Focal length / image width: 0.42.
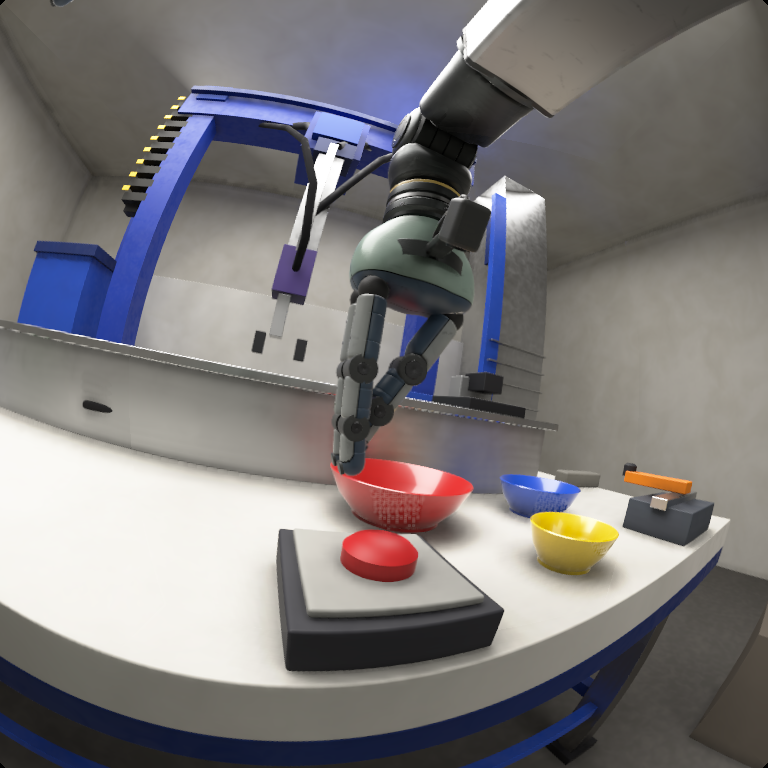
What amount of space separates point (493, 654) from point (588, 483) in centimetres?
77.7

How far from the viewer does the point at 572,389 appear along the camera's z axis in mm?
3233

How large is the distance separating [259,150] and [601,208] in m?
3.295

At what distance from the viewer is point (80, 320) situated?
1075mm

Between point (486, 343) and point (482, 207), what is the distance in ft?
5.929

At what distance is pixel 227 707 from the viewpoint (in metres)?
0.086

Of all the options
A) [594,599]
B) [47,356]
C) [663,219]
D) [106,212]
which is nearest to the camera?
[594,599]

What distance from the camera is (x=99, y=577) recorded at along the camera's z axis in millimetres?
117

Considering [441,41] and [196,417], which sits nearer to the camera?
[196,417]

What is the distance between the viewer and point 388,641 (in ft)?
0.403

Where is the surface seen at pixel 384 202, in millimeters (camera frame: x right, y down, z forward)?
(5, -1958, 3135)

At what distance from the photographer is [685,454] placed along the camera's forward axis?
181.9 cm

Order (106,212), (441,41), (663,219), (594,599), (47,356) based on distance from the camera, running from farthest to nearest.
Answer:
(106,212) → (663,219) → (441,41) → (47,356) → (594,599)

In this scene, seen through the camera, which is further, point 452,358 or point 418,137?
point 452,358

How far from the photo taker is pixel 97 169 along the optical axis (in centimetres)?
221.1

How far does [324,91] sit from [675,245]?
3.343 metres

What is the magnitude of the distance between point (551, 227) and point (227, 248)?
346.5 centimetres

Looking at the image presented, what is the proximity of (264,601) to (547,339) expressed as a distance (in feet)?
13.863

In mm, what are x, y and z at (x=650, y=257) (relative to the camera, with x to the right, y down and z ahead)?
(2678, -1271, 2317)

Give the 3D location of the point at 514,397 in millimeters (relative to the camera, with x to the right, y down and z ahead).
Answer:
(824, 85, 1940)

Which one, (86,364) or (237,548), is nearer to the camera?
(237,548)

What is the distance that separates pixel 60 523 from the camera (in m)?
0.142

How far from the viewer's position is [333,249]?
3344 mm
